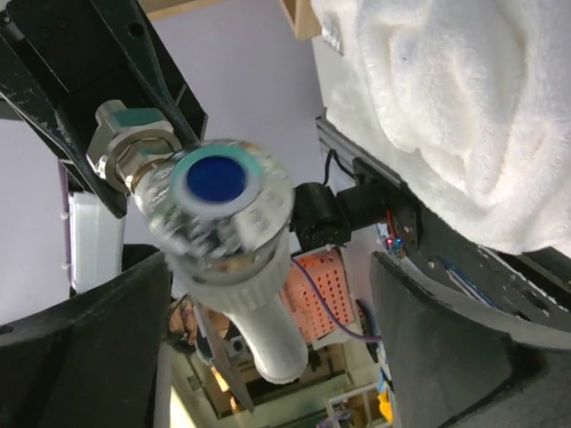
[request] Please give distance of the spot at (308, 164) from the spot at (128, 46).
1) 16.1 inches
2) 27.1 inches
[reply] 2
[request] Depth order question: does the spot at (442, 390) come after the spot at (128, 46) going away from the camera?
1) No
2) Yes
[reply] 1
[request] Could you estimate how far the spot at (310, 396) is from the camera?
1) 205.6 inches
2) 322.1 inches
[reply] 1
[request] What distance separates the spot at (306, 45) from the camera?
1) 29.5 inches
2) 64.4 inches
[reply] 1
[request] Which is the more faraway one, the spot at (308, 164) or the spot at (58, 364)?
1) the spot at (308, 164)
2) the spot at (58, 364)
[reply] 1
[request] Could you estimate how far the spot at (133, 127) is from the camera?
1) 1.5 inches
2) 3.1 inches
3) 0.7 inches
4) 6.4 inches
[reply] 4
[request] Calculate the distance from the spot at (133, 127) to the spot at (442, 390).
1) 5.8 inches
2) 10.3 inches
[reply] 1
